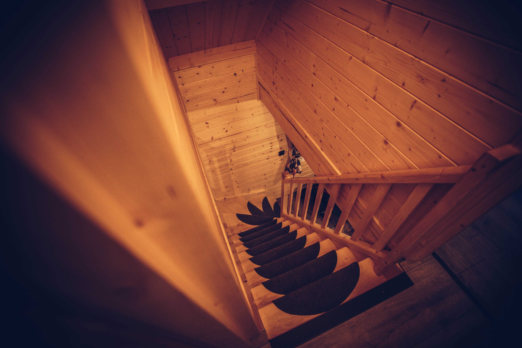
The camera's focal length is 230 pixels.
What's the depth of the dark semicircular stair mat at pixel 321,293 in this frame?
Relative to the camera, the dark semicircular stair mat at pixel 321,293 sits at a depth of 6.2 feet.
